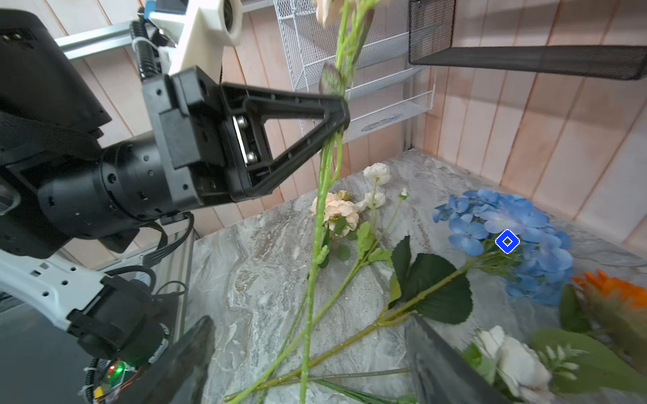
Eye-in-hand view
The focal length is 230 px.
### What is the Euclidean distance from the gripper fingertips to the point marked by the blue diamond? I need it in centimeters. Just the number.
31.8

